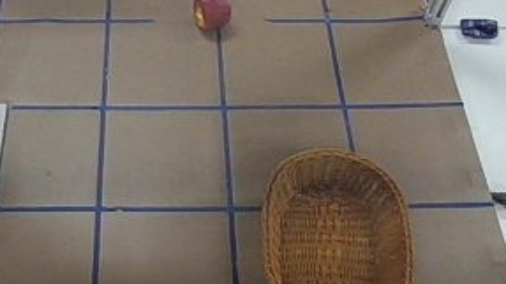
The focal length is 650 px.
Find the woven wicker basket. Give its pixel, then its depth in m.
(339, 240), 1.124 m
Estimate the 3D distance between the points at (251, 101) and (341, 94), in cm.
18.2
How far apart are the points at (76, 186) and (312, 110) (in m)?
0.495
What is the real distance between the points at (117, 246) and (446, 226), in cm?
58.5
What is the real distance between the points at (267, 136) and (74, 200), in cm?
39.1
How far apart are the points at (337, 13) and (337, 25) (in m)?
0.046
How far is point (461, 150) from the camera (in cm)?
124.2
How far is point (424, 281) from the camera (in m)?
1.105
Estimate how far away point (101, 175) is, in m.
1.218
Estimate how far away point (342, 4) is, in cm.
144.6
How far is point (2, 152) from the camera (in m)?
1.243
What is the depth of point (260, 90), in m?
1.321
